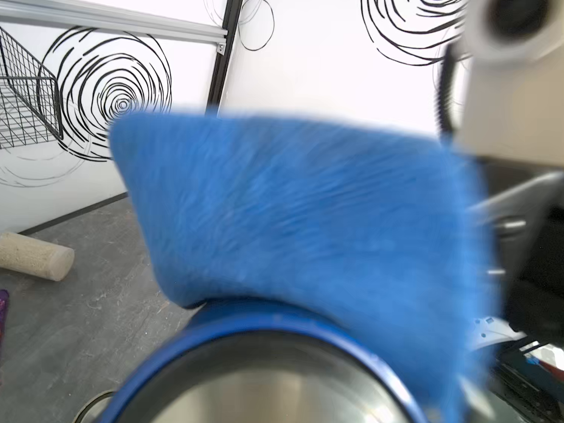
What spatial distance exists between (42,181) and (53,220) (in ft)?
0.335

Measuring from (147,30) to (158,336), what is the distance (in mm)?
610

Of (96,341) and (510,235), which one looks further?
(96,341)

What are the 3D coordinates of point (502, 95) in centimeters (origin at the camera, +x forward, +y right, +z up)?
(12.7, 9.9, 5.0)

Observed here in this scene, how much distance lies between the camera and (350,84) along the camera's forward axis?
656 mm

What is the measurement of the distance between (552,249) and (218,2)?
81.5cm

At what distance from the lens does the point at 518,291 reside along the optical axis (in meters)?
0.129

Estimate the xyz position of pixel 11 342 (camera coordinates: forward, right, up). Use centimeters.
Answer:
(38.3, -46.0, -20.8)

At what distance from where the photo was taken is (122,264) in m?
0.556

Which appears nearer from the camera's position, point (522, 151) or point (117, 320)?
point (522, 151)

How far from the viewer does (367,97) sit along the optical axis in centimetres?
65.0

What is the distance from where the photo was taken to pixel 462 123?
0.485 feet

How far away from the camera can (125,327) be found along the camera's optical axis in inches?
18.61

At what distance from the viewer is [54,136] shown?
0.496m

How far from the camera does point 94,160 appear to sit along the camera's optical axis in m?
0.602

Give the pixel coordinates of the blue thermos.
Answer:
(269, 385)

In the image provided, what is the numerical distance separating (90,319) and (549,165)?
63.0 centimetres
